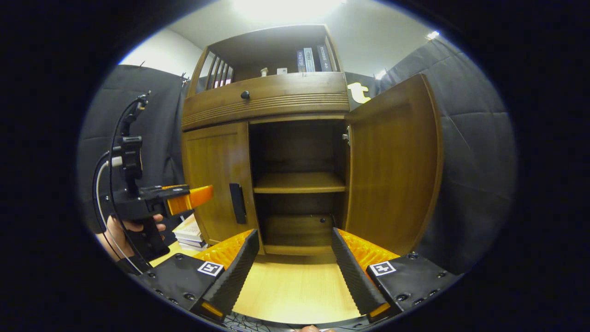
Could you tell me how far apart the surface at column 293, row 201 and the dark vertical handle @ column 238, row 203 really are in cm? 41.1 cm
Seen from the camera, which is farther off, the surface at column 375, row 88 or the dark vertical handle @ column 238, row 203? The surface at column 375, row 88
Estimate the distance between the camera and the surface at column 313, row 185. Give it in cm. 43.1 cm
Need depth of the surface at column 356, row 244 from the camera. Give it in cm. 10.3 cm
